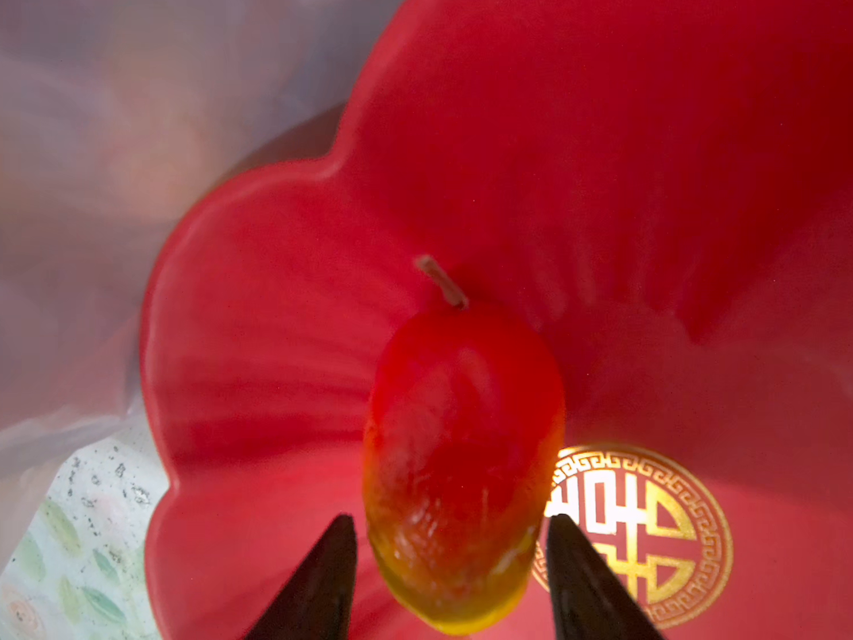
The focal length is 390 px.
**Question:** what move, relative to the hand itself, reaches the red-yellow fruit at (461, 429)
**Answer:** right 0.3 centimeters / up 2.9 centimeters / forward 0.3 centimeters

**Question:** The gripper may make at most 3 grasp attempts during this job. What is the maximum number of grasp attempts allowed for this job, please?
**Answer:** 3 attempts

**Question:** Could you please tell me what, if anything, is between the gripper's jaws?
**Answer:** A red and yellow fruit

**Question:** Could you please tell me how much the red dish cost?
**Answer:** I'm sorry, but the photo can't tell me the price of the dish.

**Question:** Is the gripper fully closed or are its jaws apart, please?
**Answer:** Open, with its jaws apart

